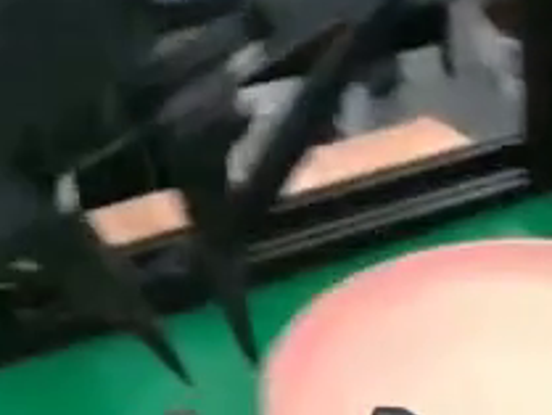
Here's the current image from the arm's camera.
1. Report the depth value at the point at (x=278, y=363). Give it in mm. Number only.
401
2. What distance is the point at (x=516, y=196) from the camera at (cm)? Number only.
55.0
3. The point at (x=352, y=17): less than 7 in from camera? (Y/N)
N
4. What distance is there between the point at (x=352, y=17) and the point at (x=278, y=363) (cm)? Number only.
20.0
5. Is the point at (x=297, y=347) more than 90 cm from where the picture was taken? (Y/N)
N
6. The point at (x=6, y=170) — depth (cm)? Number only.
23.2
